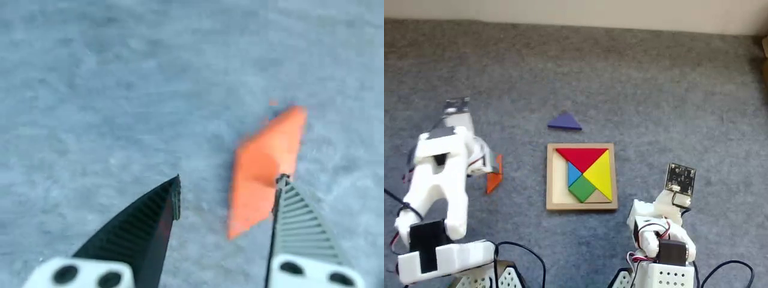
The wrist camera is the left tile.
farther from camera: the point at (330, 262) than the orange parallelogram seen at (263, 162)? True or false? false
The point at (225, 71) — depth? 11.9 centimetres
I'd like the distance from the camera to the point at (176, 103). 12.5 centimetres
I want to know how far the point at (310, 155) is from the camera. 13.3 centimetres
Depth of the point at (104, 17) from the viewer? 11.2 centimetres
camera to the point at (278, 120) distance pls 12.6 centimetres
